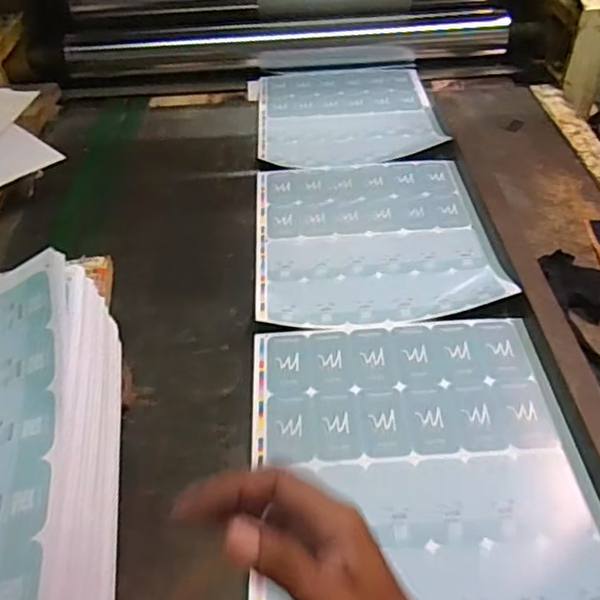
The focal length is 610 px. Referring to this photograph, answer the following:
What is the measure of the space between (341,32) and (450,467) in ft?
3.738

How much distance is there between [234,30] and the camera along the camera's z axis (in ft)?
4.449

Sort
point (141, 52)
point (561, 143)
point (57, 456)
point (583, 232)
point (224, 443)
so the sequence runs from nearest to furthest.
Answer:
point (57, 456)
point (224, 443)
point (583, 232)
point (561, 143)
point (141, 52)

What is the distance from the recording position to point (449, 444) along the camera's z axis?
0.698 metres

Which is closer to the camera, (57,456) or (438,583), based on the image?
(57,456)

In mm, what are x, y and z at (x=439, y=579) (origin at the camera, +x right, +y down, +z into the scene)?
(133, 265, 598)

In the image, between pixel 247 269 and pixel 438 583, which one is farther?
pixel 247 269

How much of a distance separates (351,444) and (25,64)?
116.6cm

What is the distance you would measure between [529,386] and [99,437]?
507 millimetres

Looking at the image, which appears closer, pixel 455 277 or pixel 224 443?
pixel 224 443

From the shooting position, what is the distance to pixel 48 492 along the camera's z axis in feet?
1.314

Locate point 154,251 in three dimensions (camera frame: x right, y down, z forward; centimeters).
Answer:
(-23.0, -7.8, 95.5)

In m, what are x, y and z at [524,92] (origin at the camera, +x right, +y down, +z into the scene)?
(0.485, -0.449, 1.281)

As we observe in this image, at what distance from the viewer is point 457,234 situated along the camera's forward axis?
37.70 inches

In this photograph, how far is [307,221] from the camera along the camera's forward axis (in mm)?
998

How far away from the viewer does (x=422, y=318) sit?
2.720 feet

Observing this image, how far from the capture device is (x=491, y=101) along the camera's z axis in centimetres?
124.4

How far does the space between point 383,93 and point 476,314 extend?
0.661m

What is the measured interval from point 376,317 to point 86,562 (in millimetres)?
504

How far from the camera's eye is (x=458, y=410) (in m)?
0.730

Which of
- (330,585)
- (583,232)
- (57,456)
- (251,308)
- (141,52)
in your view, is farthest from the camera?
(141,52)

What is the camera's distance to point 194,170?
43.64 inches

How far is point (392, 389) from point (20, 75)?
1.144 m
